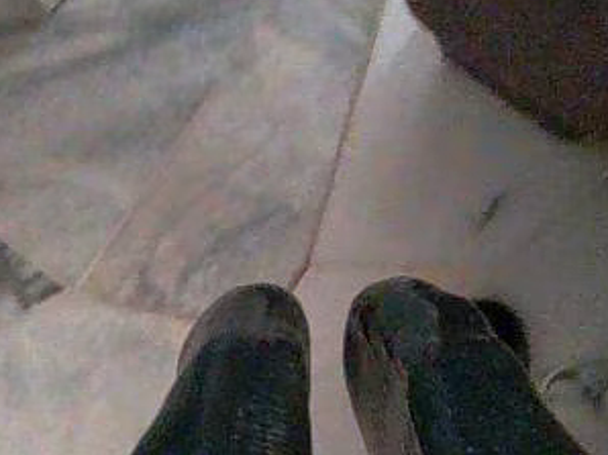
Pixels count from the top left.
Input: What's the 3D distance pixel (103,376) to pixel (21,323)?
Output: About 8.6 cm apart.
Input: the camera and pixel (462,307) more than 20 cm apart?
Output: no
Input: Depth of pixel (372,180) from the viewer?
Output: I'd estimate 66.5 cm.
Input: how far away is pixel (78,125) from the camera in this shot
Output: Looks like 70.6 cm.
